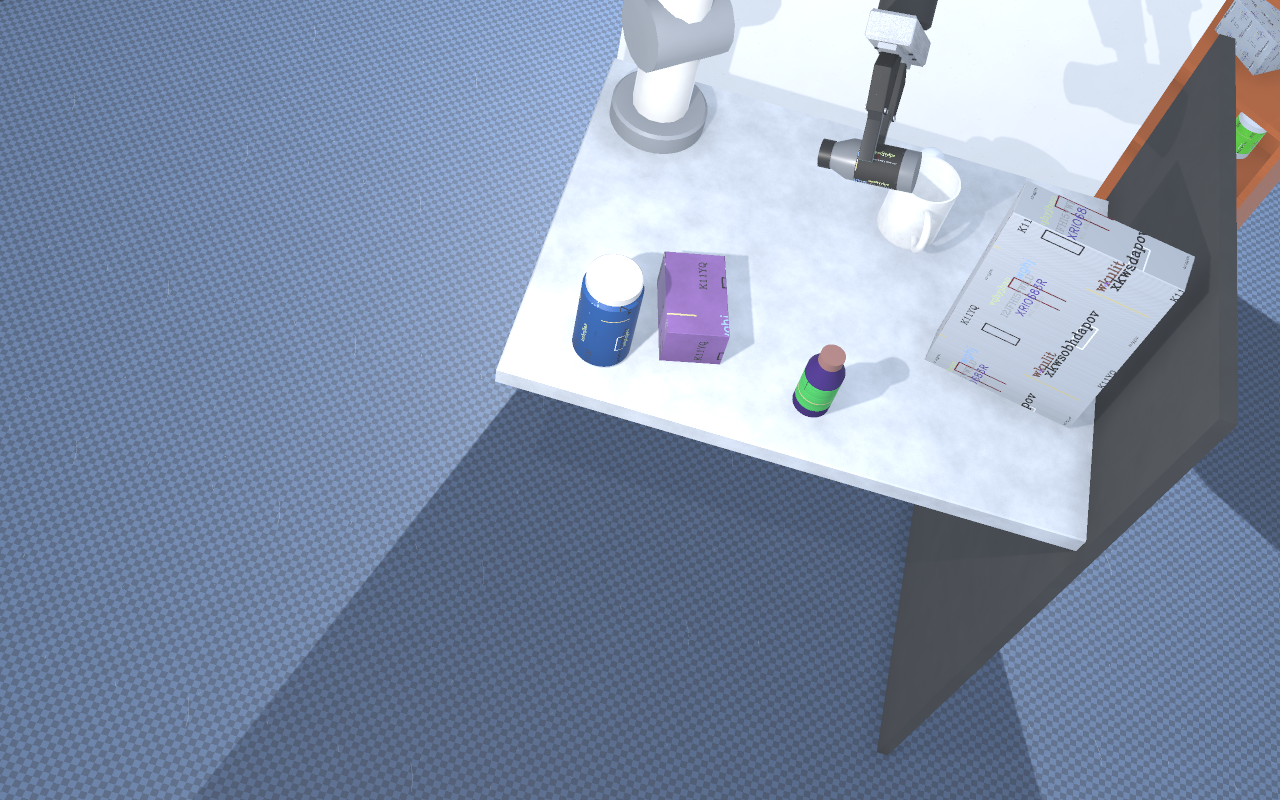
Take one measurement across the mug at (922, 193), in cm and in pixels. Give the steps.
Actual span ≈ 12.5 cm
Edge pixels: (896, 244), (941, 159)
Apparent span = √((941 - 896)² + (244 - 159)²) = 96 px
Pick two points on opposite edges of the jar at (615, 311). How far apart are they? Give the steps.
Actual span ≈ 7.0 cm
Edge pixels: (578, 303), (637, 317)
Apparent span = √((637 - 578)² + (317 - 303)²) = 61 px
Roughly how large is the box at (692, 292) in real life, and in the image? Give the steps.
Actual span ≈ 13.7 cm
Edge pixels: (691, 253), (694, 362)
Apparent span = √((694 - 691)² + (362 - 253)²) = 109 px
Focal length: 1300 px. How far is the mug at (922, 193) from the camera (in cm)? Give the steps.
Distance = focal length · actual span / apparent span = 1300 · 12.5 / 96 = 169.3 cm
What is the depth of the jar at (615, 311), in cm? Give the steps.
Distance = focal length · actual span / apparent span = 1300 · 7.0 / 61 = 149.2 cm
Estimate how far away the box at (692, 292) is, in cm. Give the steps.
Distance = focal length · actual span / apparent span = 1300 · 13.7 / 109 = 163.4 cm
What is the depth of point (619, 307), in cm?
147.7
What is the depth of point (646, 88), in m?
1.718
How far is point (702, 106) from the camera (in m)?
1.784
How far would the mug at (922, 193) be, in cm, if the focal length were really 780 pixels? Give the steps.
Distance = focal length · actual span / apparent span = 780 · 12.5 / 96 = 101.6 cm
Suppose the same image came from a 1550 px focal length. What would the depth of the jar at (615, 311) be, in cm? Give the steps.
Distance = focal length · actual span / apparent span = 1550 · 7.0 / 61 = 177.9 cm
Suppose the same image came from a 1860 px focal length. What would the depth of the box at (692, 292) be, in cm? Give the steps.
Distance = focal length · actual span / apparent span = 1860 · 13.7 / 109 = 233.8 cm
